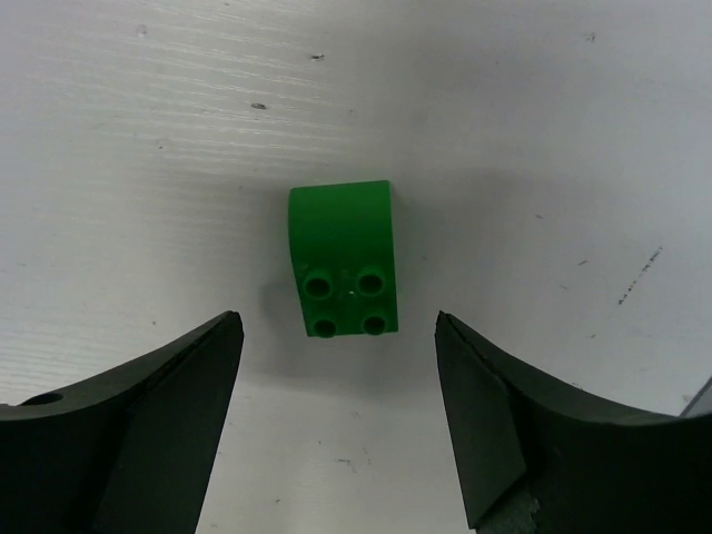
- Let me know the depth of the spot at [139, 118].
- I'd say 0.130 m.
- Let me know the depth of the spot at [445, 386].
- I'd say 0.134 m.
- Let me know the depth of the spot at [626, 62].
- I'd say 0.119 m.
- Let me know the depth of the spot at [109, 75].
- I'd say 0.123 m.
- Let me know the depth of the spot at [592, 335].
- I'd say 0.174 m.
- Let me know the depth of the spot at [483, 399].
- I'd say 0.096 m.
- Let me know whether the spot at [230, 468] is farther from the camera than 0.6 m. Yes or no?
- no
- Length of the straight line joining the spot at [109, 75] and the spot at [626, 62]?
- It's about 0.145 m.
